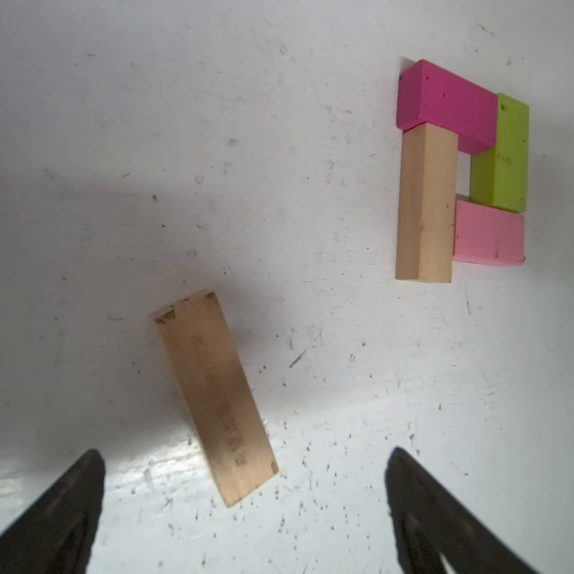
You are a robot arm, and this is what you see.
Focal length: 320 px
Estimate the left/right move needed to align the gripper with the loose tan block @ 215,398. Answer in centimetres.

1.0 cm left.

Along the gripper's pointing direction, how far is the fingertip plane from the loose tan block @ 215,398 in centimetres?

2.6 cm.

